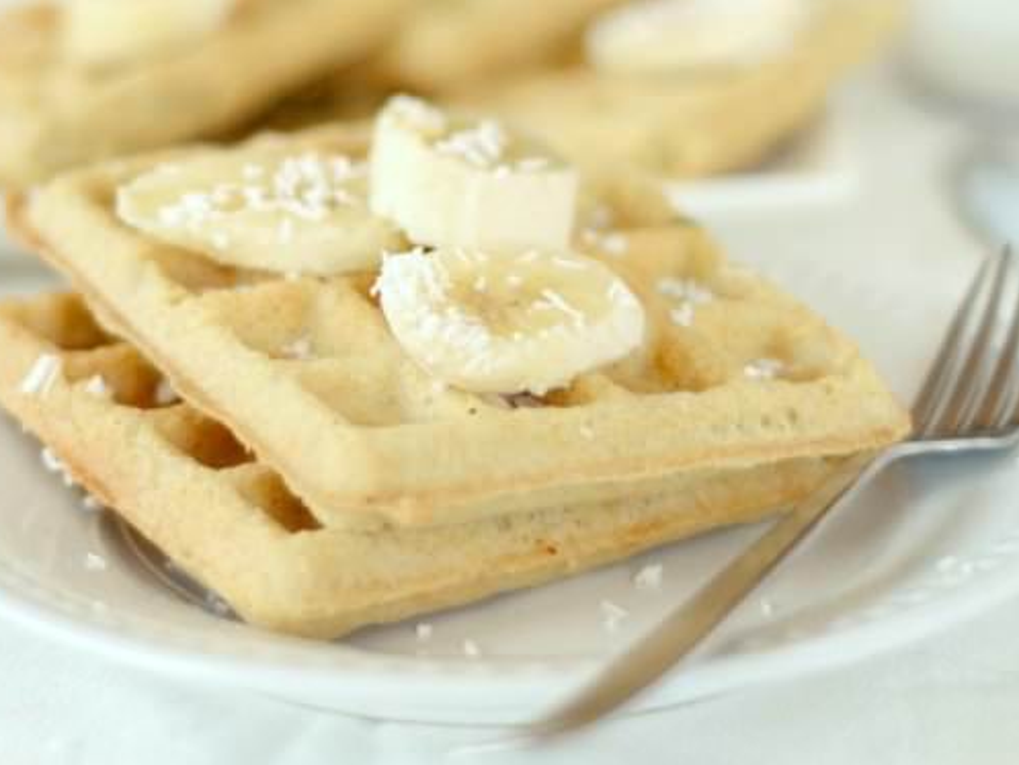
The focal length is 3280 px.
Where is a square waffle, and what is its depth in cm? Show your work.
Position in the image: (447, 435)
Edges: (23, 238), (903, 423)
Apparent span = √((903 - 23)² + (423 - 238)²) = 899 px
Real span ≈ 12.8 cm
Depth = focal length × real span / apparent span = 3280 × 12.8 / 899 = 46.7 cm
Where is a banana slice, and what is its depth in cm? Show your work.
Position in the image: (263, 212)
Edges: (117, 195), (396, 230)
Apparent span = √((396 - 117)² + (230 - 195)²) = 281 px
Real span ≈ 4.3 cm
Depth = focal length × real span / apparent span = 3280 × 4.3 / 281 = 50.2 cm
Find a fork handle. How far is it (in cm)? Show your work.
Position in the image: (704, 608)
Edges: (536, 735), (876, 452)
Apparent span = √((876 - 536)² + (735 - 452)²) = 442 px
Real span ≈ 5.9 cm
Depth = focal length × real span / apparent span = 3280 × 5.9 / 442 = 43.8 cm
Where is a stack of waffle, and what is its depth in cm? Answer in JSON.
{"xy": [404, 370], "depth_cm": 46.8}
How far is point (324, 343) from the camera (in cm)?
48.5
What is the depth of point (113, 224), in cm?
50.8
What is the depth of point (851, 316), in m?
0.544
